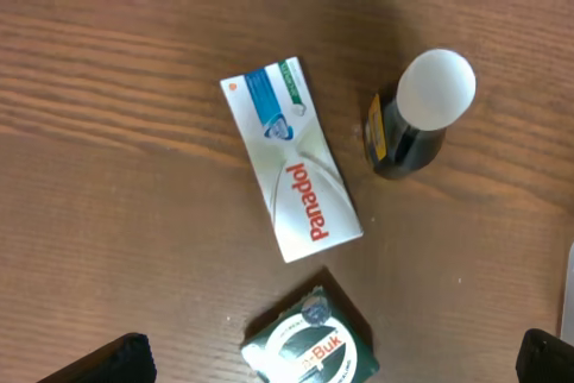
Operator: Horizontally in the photo, is the path from the white Panadol box @ <308, 203> to the white cap @ <437, 81> to the right or to the left?
Robot: right
Operator: Picture-wise, is the white cap @ <437, 81> up or down from the white Panadol box @ <308, 203>?
Robot: up
Operator: Quick check: if the gripper pushes 60 millimeters straight ahead, do the fingertips go beyond the white cap @ <437, 81>? True or false?
Robot: false
Operator: The white Panadol box @ <308, 203> is fixed in place. Closer to the camera or farther from it: which way does the white cap @ <437, 81> have to go to reach it?
Robot: farther
